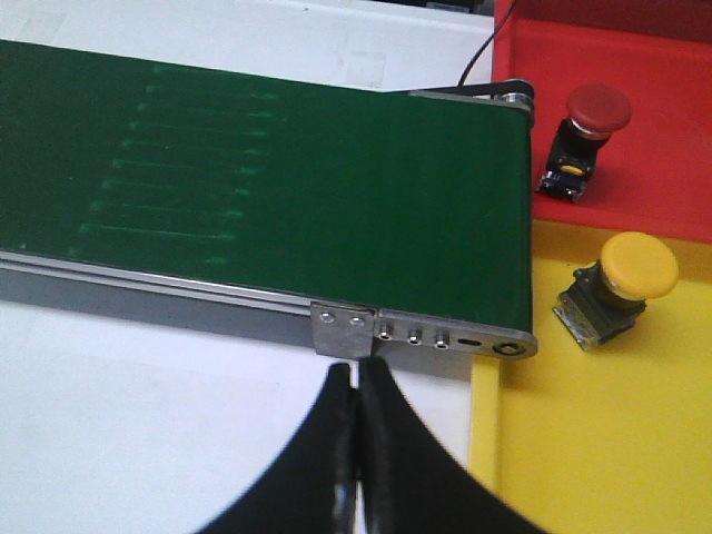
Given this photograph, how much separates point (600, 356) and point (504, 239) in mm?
107

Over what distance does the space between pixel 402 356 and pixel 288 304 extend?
3.56 inches

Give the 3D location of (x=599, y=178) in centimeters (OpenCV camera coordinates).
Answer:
(18.0, -5.5, 40.3)

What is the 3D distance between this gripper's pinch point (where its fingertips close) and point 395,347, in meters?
0.221

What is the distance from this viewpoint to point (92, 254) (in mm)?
282

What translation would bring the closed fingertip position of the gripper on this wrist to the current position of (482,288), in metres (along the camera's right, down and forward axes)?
(0.063, -0.014, 0.162)

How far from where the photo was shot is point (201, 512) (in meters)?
0.289

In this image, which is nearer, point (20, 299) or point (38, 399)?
point (38, 399)

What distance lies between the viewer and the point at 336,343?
311 mm

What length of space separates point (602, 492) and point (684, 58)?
1.226 feet

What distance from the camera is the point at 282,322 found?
0.342 m

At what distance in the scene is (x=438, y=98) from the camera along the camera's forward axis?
0.344 metres

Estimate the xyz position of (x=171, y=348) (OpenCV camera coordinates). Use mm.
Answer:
(-109, 57, 333)

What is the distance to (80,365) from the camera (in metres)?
0.326

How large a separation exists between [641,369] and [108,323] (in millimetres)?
325

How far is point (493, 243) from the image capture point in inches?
11.51

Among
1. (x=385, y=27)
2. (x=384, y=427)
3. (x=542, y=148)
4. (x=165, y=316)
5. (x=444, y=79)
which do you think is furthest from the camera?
(x=385, y=27)

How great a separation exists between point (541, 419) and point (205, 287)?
0.662ft

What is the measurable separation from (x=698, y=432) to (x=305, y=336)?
0.232 metres

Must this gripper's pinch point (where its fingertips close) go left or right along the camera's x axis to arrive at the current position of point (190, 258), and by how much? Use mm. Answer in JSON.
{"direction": "left", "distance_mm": 86}

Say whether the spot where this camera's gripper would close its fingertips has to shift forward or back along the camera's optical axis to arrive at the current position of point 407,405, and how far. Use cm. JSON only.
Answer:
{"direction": "back", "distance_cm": 2.4}

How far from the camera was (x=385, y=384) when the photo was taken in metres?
0.100

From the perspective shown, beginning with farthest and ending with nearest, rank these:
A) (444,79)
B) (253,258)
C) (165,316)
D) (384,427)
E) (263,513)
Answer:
(444,79) > (165,316) > (253,258) > (384,427) > (263,513)

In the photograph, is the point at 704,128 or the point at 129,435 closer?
the point at 129,435

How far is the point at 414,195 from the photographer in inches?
12.07

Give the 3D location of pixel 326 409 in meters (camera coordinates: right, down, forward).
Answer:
(-0.004, 0.026, 0.091)

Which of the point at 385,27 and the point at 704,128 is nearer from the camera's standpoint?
the point at 704,128
